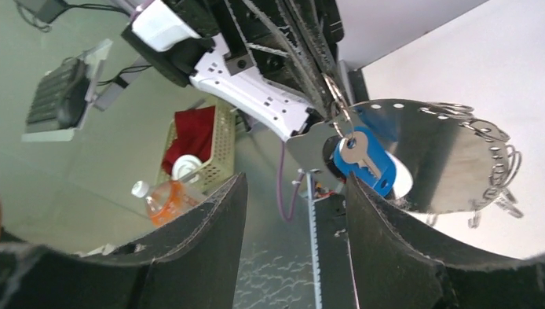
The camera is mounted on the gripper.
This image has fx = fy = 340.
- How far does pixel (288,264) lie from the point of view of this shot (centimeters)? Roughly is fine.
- 61 centimeters
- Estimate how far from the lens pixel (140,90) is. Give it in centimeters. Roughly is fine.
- 119 centimeters
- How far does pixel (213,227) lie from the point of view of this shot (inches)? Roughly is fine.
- 4 inches
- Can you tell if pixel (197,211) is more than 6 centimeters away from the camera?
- yep
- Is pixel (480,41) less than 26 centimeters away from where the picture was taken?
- nope
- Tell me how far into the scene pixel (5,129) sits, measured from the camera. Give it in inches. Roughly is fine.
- 49 inches
